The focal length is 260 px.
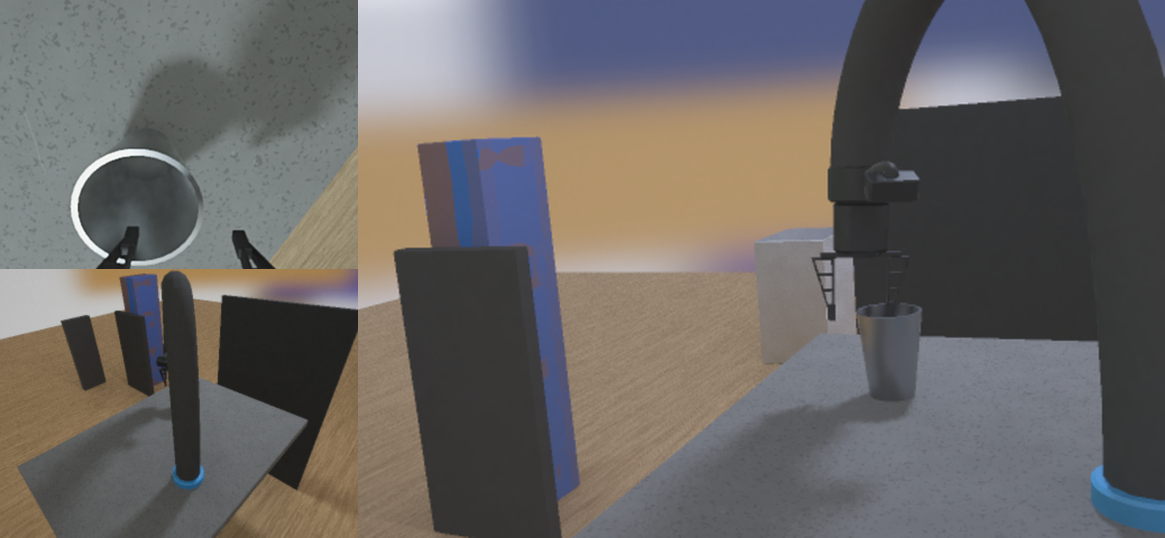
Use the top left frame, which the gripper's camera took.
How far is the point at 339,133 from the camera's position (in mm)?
248

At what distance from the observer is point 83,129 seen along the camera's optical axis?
23.0 centimetres

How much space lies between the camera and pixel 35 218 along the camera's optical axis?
0.247 m

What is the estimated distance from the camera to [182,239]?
0.508ft

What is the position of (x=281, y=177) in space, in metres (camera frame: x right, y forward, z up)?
(0.098, 0.255, -0.042)

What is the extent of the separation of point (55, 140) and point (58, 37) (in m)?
0.084

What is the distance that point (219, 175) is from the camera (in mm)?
250

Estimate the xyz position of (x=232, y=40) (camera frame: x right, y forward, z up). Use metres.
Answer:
(0.043, 0.222, 0.074)

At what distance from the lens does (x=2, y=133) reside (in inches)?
8.91

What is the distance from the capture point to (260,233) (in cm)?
26.9

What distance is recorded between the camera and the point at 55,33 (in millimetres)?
211

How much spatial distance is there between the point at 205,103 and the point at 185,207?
0.098m

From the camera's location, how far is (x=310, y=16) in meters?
0.222

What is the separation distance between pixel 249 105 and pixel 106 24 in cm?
13.3

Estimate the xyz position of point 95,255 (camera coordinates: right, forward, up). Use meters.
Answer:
(-0.087, 0.262, -0.126)
